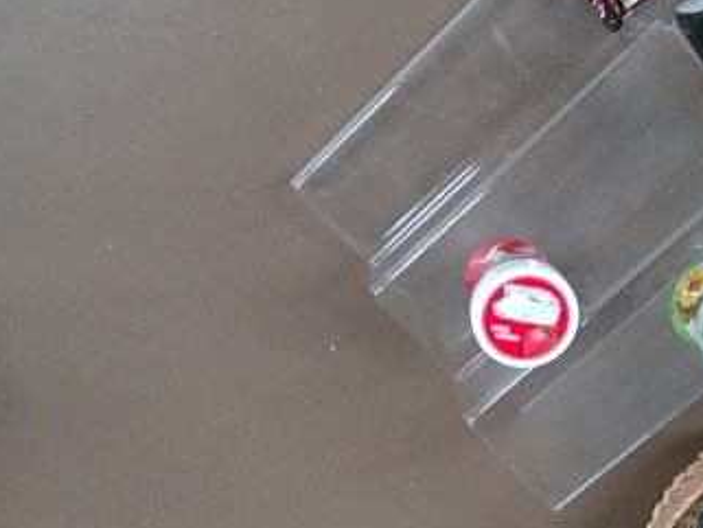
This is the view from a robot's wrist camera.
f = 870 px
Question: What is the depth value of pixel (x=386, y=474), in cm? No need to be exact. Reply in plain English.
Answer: The camera is 64 cm from pixel (x=386, y=474).

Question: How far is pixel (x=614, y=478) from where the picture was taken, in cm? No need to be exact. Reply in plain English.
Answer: I'd estimate 64 cm.

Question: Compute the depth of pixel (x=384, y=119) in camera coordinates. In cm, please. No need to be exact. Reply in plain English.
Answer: Depth: 58 cm.

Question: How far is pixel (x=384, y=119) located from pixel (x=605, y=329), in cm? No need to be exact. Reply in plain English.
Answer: About 21 cm apart.

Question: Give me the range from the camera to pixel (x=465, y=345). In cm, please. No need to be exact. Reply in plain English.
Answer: About 58 cm.

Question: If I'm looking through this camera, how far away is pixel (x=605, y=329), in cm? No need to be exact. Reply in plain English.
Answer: It's about 59 cm away.

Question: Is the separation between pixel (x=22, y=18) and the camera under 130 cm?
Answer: yes

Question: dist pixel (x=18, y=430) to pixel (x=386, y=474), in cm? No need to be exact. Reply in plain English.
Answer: About 28 cm.

